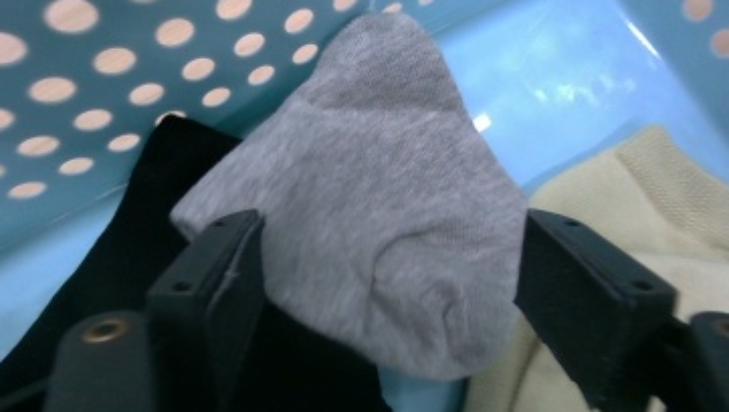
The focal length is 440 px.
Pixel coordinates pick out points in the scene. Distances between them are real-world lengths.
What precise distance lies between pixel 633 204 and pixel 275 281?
4.72 inches

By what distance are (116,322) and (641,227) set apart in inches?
5.95

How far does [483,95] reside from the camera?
0.515 feet

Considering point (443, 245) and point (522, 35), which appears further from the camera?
point (522, 35)

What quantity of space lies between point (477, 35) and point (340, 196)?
9.4 centimetres

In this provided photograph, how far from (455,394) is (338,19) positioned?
116 mm

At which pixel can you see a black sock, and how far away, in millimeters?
[124,263], 125 millimeters

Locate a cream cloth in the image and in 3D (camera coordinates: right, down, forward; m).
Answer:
(647,213), at (0.093, 0.002, 0.147)

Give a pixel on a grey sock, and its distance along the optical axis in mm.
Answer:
(386, 190), 107 mm

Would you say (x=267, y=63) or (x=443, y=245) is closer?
(x=443, y=245)

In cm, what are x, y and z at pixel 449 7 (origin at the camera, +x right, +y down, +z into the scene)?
(2.9, -6.8, 15.2)

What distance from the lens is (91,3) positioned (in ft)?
0.276

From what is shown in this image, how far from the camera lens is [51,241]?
137 millimetres

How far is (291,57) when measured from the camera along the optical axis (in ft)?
0.418

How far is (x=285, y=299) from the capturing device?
102 mm

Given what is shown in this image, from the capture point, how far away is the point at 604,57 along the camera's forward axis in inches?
6.39

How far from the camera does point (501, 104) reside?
157 millimetres

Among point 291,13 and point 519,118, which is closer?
point 291,13

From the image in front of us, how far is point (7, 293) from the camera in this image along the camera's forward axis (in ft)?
0.437

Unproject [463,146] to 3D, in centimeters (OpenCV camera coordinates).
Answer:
(2.5, -1.5, 11.4)
